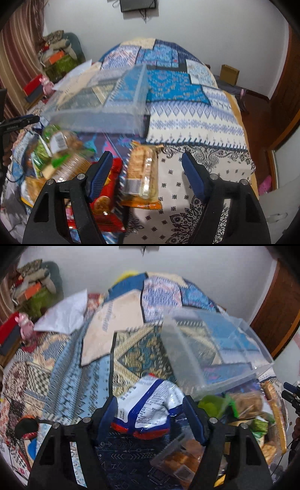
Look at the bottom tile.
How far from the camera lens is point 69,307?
0.527m

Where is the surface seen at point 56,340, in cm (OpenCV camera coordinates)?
(-46.0, -13.0, 41.4)

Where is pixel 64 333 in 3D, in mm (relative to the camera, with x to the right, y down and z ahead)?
(-472, -185, 482)

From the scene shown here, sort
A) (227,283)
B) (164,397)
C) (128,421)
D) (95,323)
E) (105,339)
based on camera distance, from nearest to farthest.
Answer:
(128,421) < (164,397) < (105,339) < (95,323) < (227,283)

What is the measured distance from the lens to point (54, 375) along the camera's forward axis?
0.627 feet

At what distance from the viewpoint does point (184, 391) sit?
0.528ft

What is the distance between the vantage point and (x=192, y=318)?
0.992 ft

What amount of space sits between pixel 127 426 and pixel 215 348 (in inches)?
9.92

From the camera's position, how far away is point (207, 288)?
109.6 centimetres

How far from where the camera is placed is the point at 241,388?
0.188 m

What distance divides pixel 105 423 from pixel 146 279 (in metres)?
0.535

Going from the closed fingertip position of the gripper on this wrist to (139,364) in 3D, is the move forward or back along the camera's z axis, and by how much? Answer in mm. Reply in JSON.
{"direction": "forward", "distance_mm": 80}

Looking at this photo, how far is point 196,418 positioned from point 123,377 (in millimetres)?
141

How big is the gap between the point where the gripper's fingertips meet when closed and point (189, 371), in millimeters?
56

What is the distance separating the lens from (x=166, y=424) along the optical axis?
4.44 inches

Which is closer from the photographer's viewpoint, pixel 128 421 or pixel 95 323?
pixel 128 421

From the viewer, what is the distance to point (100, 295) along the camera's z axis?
0.560 metres

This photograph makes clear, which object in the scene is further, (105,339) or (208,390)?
(105,339)

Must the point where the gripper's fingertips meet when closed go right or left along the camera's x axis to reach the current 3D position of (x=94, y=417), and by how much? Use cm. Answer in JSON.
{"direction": "left", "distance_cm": 4.3}

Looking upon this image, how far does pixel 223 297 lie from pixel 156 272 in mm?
1347

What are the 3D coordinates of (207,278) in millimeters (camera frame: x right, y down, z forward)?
(708, -1094, 976)

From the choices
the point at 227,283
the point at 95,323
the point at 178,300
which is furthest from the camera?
the point at 227,283

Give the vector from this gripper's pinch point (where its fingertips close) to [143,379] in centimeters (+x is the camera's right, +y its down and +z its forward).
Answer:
(-1.0, -1.8, 2.5)

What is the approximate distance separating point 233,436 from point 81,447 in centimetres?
9.8

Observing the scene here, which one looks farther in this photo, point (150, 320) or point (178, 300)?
point (178, 300)

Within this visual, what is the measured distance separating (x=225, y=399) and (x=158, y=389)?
0.092m

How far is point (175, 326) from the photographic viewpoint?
0.508 ft
